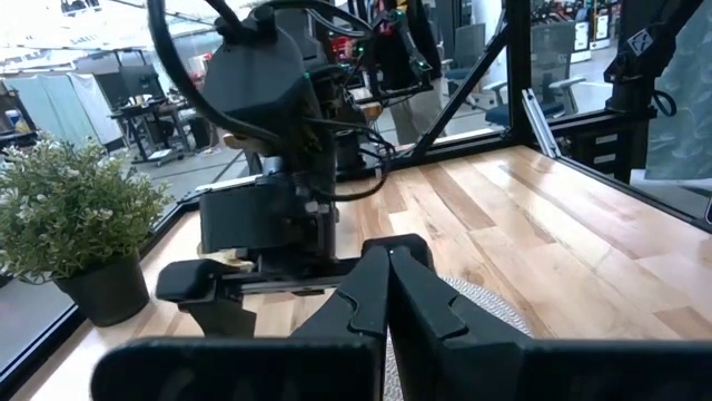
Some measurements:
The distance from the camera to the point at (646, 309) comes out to 29.5 cm.
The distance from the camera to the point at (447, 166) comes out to 74.8 cm.
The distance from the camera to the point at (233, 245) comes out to 20.6 cm.
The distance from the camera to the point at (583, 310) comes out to 31.4 cm.
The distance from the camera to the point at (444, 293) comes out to 7.5 cm.
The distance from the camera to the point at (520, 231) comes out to 45.6 cm.
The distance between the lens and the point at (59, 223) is 34.8 cm.
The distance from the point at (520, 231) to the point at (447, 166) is 31.3 cm.
